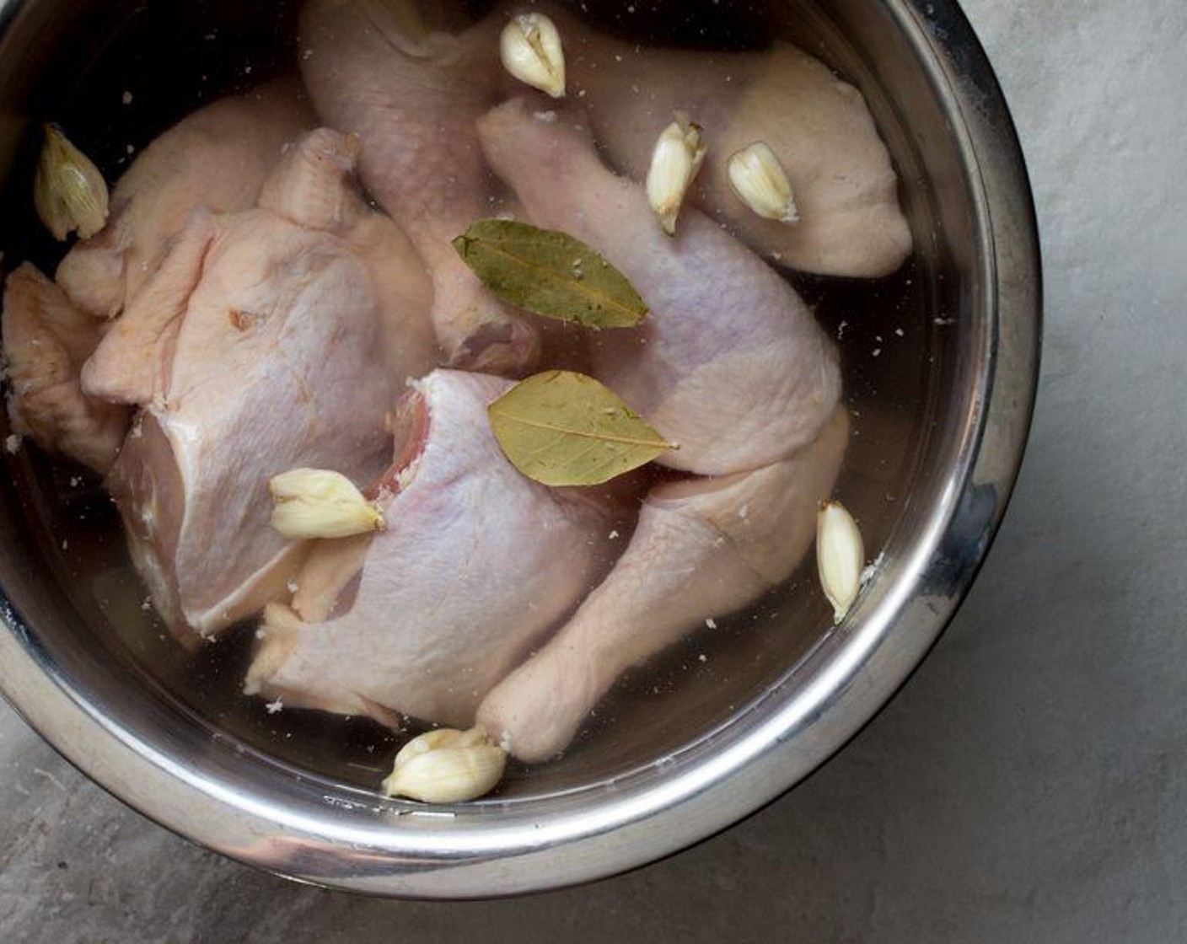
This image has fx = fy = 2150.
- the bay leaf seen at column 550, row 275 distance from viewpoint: 57.9 centimeters
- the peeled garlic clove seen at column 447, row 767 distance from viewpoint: 58.2 centimeters
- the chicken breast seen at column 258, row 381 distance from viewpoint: 57.5 centimeters
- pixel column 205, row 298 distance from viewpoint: 57.7 centimeters
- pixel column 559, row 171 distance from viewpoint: 58.7 centimeters
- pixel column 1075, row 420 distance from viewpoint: 66.0 centimeters
